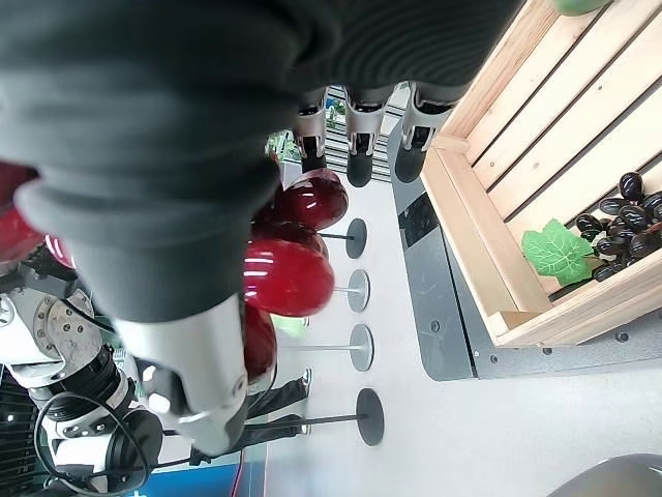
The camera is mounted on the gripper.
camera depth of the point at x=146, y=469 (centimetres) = 35.7
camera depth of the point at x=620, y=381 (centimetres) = 83.1
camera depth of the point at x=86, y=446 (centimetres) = 35.1
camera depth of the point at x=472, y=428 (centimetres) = 115.7
